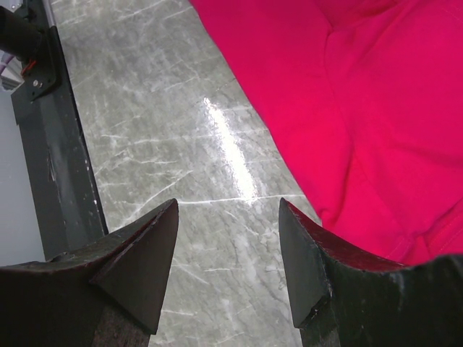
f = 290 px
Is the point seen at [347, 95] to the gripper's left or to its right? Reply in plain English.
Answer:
To center on the point seen at [347, 95], the arm must translate right.
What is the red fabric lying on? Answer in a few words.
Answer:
a grey marble-patterned surface
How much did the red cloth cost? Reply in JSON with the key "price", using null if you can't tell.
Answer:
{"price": null}
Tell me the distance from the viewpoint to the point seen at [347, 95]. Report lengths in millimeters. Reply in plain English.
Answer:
The range from the camera to the point seen at [347, 95] is 277 mm.
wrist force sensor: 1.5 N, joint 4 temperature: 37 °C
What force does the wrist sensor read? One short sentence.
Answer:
The wrist force sensor reads 1.5 N.
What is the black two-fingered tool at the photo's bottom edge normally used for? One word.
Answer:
gripping
